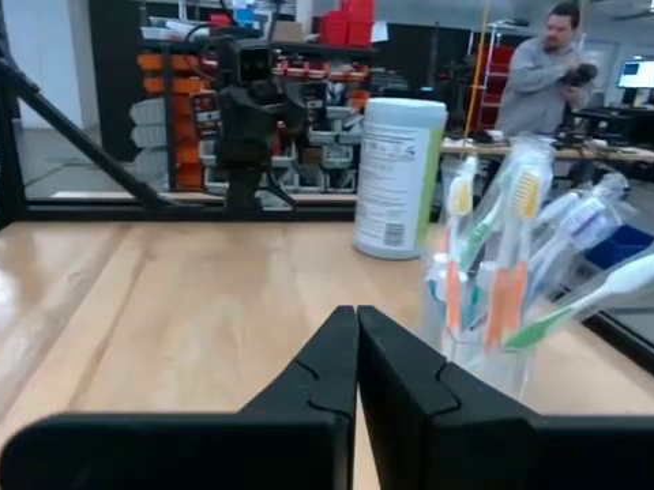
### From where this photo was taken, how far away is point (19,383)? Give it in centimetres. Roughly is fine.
Approximately 33 centimetres.

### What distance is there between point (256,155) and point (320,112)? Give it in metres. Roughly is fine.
Just about 1.77 metres.

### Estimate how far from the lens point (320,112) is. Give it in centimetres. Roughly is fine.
Point (320,112) sits about 237 centimetres away.

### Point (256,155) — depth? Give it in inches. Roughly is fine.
Around 27 inches.

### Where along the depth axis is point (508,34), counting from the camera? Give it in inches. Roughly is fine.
166 inches from the camera.

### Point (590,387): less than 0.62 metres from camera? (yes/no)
yes

